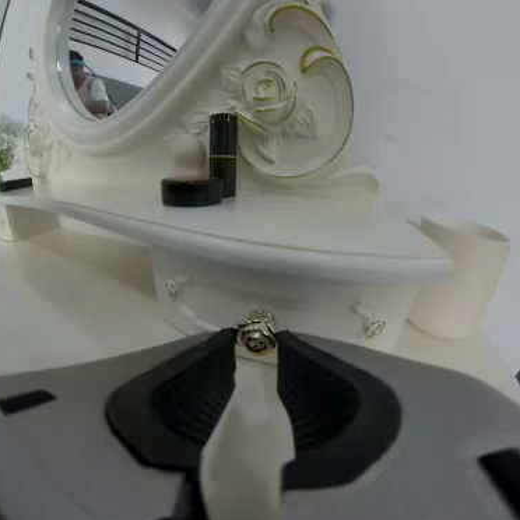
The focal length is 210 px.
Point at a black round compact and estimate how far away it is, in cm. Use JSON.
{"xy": [192, 193], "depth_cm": 15.1}
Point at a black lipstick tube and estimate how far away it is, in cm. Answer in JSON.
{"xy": [224, 155], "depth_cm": 17.8}
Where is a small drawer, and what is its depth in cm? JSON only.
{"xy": [287, 298], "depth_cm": 11.9}
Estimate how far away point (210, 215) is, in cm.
13.2
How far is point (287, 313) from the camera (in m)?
0.12
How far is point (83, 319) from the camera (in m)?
0.15
